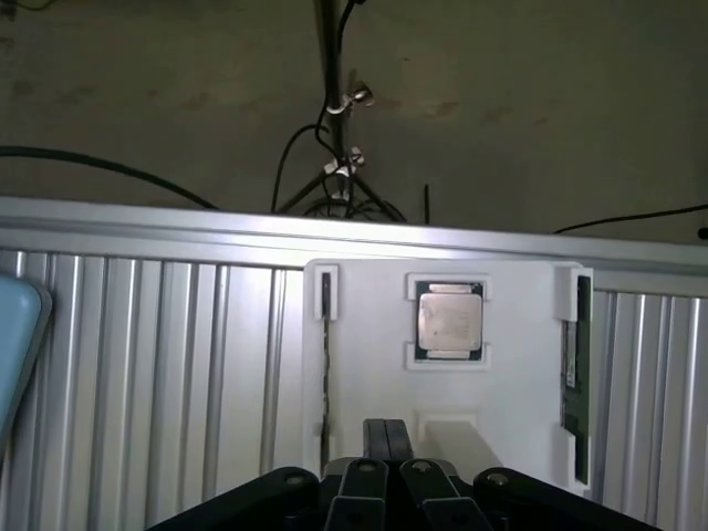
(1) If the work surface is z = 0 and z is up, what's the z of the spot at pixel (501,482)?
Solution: It's 8.3 in up.
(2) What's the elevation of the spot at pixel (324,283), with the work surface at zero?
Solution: It's 1.1 in up.
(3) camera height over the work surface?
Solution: The camera is at 12.2 in.
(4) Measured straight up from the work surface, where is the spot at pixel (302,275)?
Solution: Its height is 0.0 in.
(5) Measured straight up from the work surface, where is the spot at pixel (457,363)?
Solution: Its height is 0.7 in.
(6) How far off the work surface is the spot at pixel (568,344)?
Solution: It's 0.7 in up.
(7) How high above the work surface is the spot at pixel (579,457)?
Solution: Its height is 1.2 in.
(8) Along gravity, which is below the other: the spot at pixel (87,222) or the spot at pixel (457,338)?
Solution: The spot at pixel (87,222) is lower.
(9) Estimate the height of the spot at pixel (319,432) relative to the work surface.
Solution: It's 0.7 in up.
